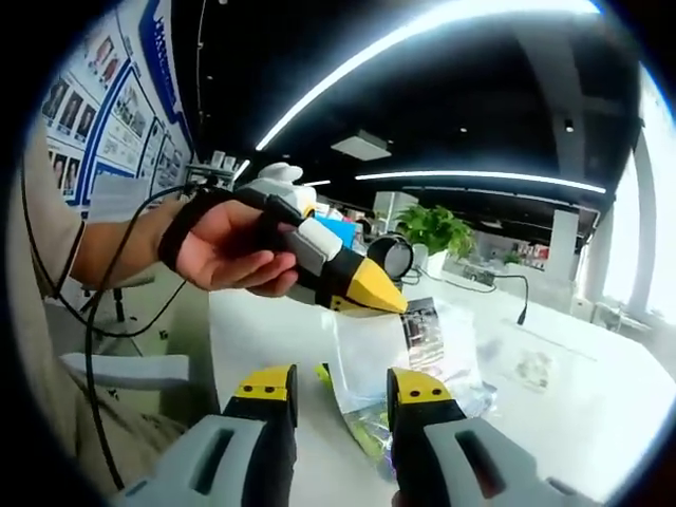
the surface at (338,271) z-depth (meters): 0.14
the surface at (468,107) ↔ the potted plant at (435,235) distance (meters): 2.43
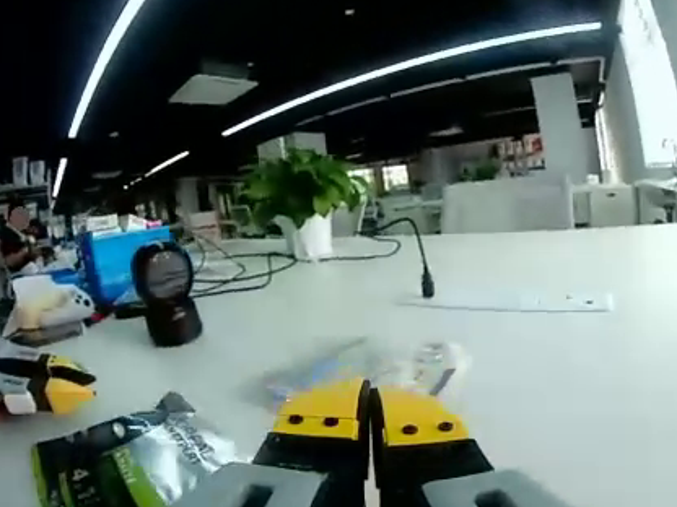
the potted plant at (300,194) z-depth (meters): 0.90
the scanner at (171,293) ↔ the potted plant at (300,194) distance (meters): 0.54
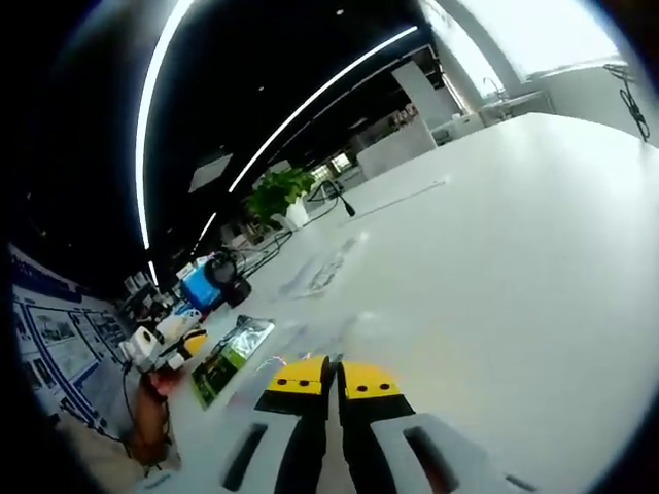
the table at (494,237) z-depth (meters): 0.16
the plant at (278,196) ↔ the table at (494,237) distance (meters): 0.91
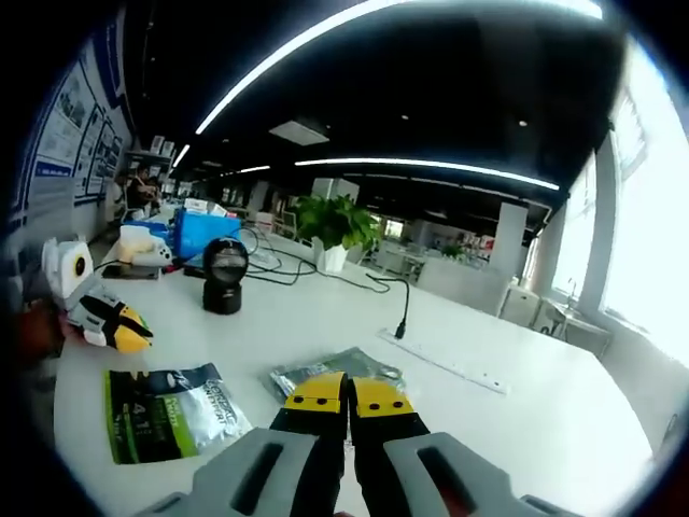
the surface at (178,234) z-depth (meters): 0.56
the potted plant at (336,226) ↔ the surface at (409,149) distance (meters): 3.61
